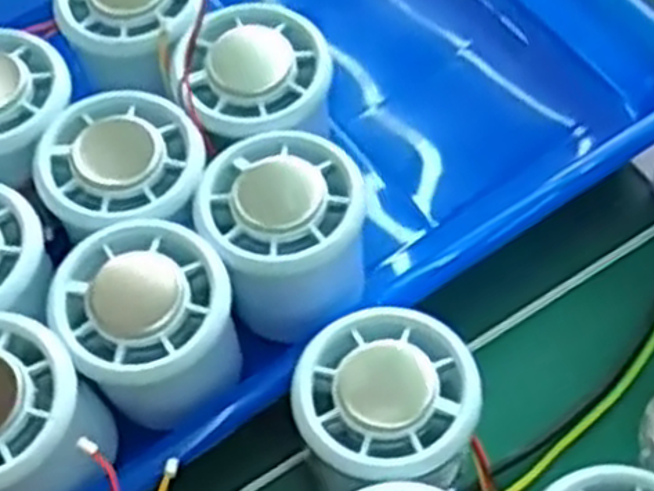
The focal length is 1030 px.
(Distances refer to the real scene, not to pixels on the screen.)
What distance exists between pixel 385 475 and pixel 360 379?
3.2cm

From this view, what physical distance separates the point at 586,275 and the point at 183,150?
16.0cm

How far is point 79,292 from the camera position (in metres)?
0.337

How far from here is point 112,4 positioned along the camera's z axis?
1.322 feet

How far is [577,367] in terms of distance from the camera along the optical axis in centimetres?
39.8

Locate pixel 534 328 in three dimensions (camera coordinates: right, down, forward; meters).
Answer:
(0.079, 0.032, 0.393)

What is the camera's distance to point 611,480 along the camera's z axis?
29.4cm

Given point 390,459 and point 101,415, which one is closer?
point 390,459

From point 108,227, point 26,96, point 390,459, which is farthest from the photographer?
point 26,96

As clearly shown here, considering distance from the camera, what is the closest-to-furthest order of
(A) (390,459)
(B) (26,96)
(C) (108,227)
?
(A) (390,459) < (C) (108,227) < (B) (26,96)

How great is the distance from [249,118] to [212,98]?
1.8 cm

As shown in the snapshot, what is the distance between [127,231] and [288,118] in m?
0.072

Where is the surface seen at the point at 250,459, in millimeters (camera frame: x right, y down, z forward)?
(-27, 76, 360)

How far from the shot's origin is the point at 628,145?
39.2cm

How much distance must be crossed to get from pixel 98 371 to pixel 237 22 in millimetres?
143

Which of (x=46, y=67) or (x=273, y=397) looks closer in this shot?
(x=273, y=397)

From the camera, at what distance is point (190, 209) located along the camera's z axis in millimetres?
354

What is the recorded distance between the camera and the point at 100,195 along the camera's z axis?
0.356 metres

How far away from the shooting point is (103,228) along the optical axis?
1.128 ft

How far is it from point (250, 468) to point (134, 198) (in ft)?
0.331

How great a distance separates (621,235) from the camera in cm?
40.3

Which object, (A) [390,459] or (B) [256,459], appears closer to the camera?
(A) [390,459]

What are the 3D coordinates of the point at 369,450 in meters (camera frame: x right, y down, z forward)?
(0.013, 0.062, 0.307)
